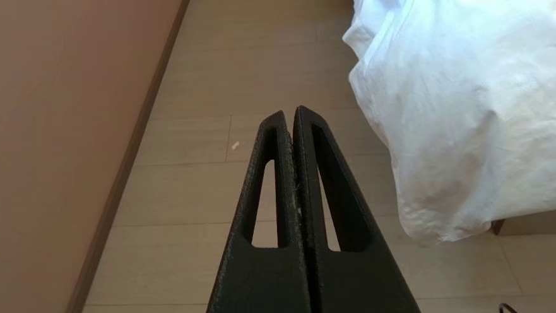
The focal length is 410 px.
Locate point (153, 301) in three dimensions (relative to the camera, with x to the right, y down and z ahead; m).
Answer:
(-0.252, 0.294, 0.834)

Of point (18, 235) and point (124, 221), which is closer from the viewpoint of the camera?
point (18, 235)

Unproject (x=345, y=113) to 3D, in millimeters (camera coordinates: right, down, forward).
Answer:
(194, -126, 1221)

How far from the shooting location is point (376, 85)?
65.5cm

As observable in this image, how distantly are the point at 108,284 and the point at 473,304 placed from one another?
72.4 cm

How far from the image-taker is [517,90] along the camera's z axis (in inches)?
19.23

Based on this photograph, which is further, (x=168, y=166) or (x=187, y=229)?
(x=168, y=166)

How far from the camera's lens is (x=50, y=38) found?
77.9 centimetres

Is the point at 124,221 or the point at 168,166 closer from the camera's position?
the point at 124,221

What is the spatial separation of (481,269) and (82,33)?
3.217 ft

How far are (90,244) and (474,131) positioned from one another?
78.1 cm

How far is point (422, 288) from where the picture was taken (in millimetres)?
831

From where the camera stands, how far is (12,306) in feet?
2.09

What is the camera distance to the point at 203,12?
1775 millimetres

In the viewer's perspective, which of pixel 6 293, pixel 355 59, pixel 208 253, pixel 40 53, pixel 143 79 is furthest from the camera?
pixel 355 59

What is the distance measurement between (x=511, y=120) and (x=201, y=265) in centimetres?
64.8

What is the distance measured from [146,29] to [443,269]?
1.08 m

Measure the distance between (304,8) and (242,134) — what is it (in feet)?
2.62

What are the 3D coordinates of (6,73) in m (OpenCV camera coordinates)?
(-0.445, -0.136, 0.648)

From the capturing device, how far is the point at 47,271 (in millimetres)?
732

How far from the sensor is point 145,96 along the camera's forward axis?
125.9cm

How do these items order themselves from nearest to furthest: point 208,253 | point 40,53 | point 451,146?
point 451,146
point 40,53
point 208,253

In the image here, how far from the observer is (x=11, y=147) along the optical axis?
0.65 meters
